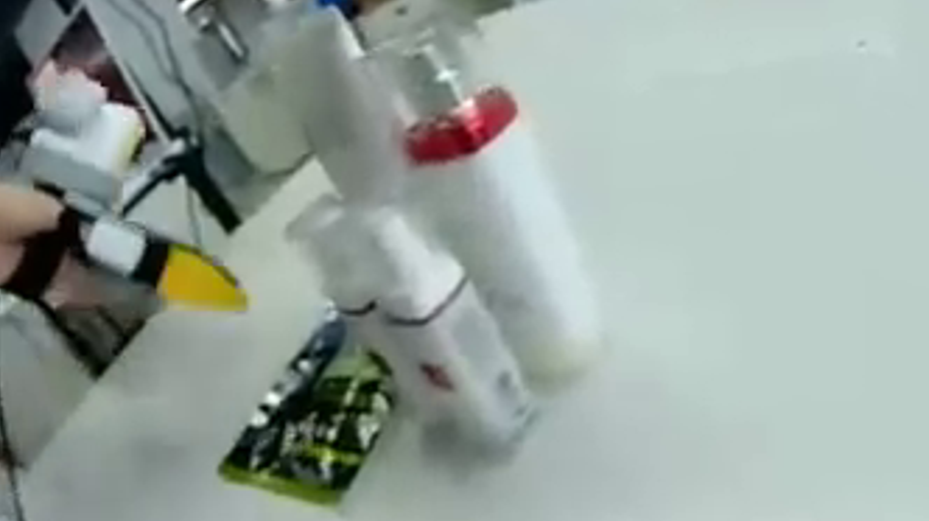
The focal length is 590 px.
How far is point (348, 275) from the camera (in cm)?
22.2
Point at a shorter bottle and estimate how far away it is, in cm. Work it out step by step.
Position in the image: (443, 337)
Edges: (393, 352), (482, 304)
Size in pixels = √((482 - 393)² + (352 - 304)²) = 101 px
Actual size ≈ 3.9 cm
Distance from the camera = focal length · actual size / size in pixels = 590 · 3.9 / 101 = 22.8 cm
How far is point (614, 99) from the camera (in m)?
0.46
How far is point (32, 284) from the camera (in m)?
0.34
